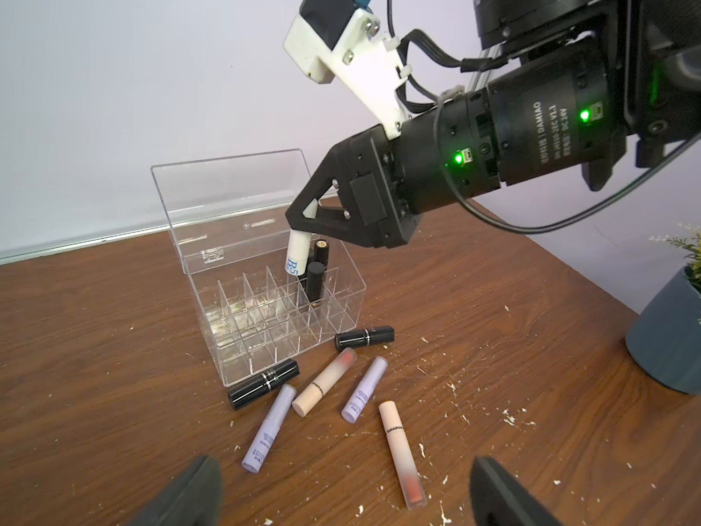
Checking the point at (182, 72) against the point at (592, 322), the farther from the camera turns out to be the point at (592, 322).
From the lens, the point at (132, 17) is about 0.37 m away.
The distance from the camera to the point at (569, 263) is 0.65 m.
Measured point to point, the point at (485, 329) and the point at (56, 522) are 0.50 m apart.
Relative to the camera, the point at (524, 498) sits at a depth of 0.07 m.
The point at (56, 522) has a depth from the camera of 0.23 m.
The Euclidean distance from the point at (524, 498) to the point at (182, 72) measures 0.53 m.
